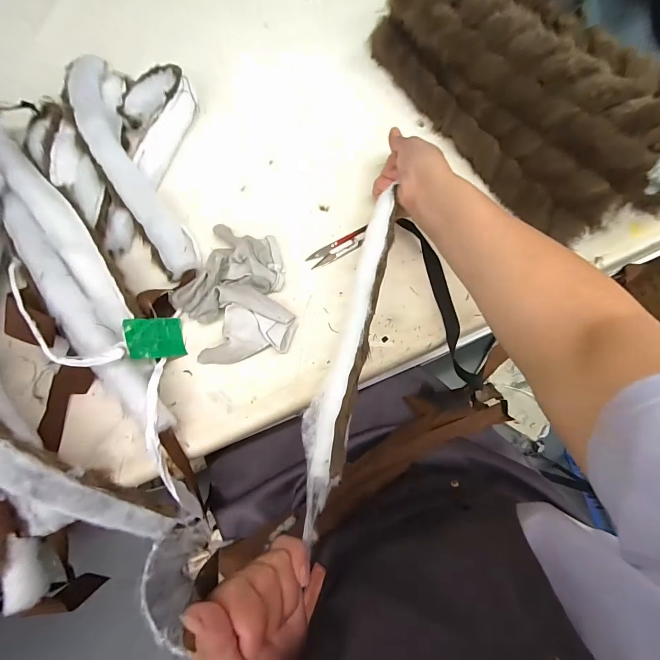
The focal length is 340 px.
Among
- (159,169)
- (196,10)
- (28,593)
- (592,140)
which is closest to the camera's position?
(28,593)

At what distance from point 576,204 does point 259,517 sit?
529 mm

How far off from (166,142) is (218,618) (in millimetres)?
512

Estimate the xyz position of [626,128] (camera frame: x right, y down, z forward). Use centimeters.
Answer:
(30.1, -20.3, 34.7)

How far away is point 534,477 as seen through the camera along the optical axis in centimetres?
38.0

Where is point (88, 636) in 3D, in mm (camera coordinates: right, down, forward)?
(-890, 1135, 1226)

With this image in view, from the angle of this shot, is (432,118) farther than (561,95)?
Yes

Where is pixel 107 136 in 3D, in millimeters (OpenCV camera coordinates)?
(-279, -242, 436)

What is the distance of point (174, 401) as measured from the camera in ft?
1.198

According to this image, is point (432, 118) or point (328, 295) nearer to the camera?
point (328, 295)

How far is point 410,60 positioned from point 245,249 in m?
0.356

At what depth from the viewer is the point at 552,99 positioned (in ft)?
1.225

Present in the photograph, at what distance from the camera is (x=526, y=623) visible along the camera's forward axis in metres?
0.155

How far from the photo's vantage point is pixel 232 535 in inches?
18.03

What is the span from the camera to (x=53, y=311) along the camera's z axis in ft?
1.119

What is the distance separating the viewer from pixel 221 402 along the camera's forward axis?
0.363 meters

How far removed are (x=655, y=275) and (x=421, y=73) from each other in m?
1.116

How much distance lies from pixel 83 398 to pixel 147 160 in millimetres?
301

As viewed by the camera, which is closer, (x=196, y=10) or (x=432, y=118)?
(x=432, y=118)

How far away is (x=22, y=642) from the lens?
110.1 centimetres

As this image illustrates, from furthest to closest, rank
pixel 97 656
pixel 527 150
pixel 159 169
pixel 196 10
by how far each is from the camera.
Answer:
pixel 97 656, pixel 196 10, pixel 159 169, pixel 527 150

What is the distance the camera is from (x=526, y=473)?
15.20 inches

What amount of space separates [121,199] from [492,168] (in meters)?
0.454
